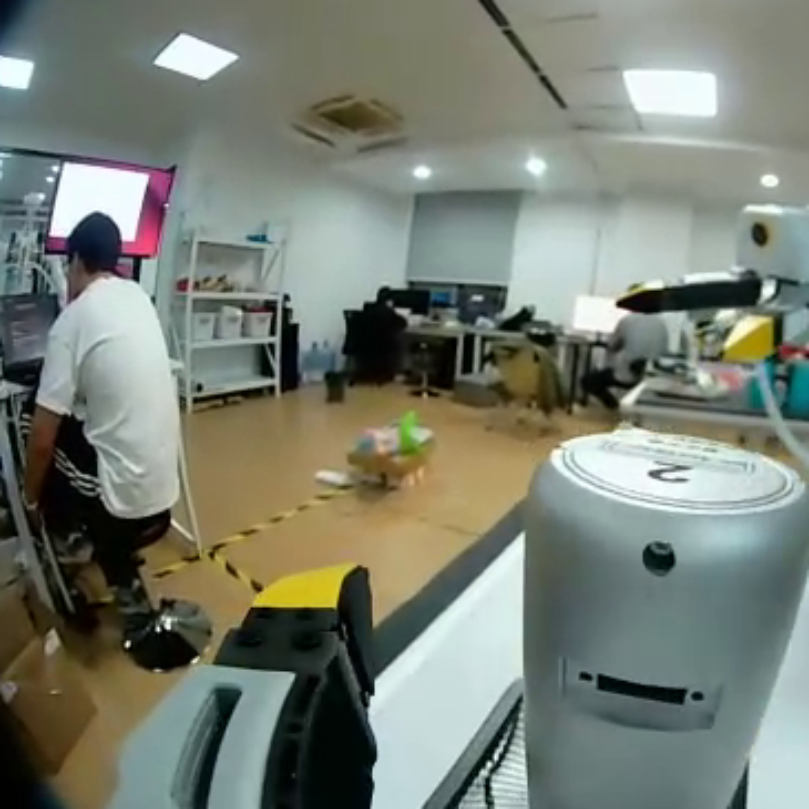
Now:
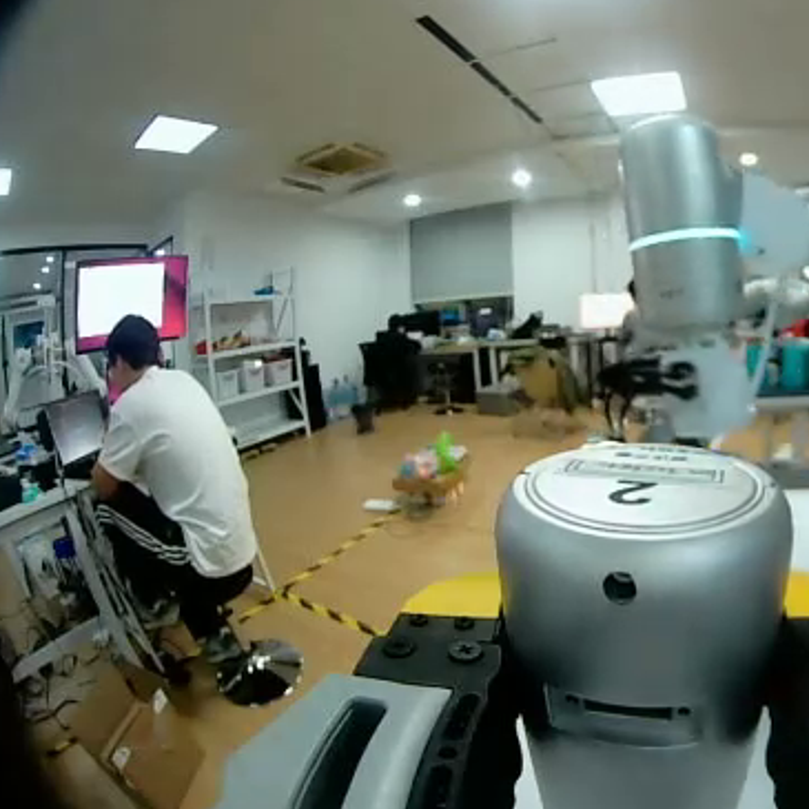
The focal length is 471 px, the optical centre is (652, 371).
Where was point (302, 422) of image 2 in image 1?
[273, 380]
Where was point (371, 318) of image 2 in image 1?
[361, 287]
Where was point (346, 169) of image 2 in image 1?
[360, 127]
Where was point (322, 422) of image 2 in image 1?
[293, 383]
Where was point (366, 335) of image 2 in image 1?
[353, 303]
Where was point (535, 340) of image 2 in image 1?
[523, 334]
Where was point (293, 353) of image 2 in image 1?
[275, 307]
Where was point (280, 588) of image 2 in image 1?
[208, 547]
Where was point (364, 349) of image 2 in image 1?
[348, 316]
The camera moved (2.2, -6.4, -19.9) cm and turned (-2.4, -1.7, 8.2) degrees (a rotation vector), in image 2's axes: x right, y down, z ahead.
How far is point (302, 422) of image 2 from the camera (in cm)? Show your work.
Match in image 1: (273, 380)
Lens distortion: too large to triangulate
Depth by eye: about 373.6 cm
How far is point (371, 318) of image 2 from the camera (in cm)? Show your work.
Match in image 1: (361, 287)
Lens distortion: too large to triangulate
Depth by eye: about 498.4 cm
